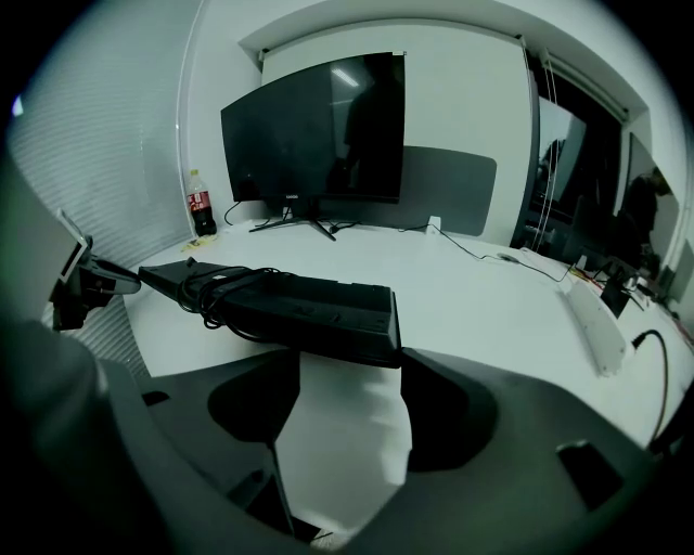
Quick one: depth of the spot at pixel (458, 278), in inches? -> 10.6 inches.
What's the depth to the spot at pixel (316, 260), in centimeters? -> 32.3 centimeters.
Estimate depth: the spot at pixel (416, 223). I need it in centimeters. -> 48.8 centimeters.
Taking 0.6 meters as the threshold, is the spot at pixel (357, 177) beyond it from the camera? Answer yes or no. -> No.
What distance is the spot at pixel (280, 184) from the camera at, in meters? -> 0.452 meters.
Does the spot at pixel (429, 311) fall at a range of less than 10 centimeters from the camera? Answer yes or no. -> No.
